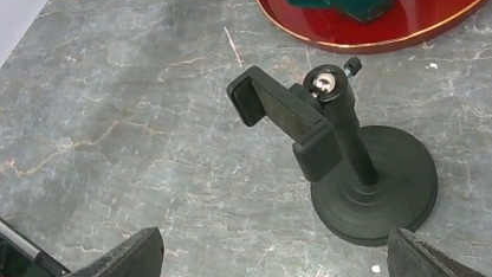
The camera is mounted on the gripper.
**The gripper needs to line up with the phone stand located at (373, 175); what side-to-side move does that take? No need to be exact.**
right: 3 inches

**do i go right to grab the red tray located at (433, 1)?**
yes

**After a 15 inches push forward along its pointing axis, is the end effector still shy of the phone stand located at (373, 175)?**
no

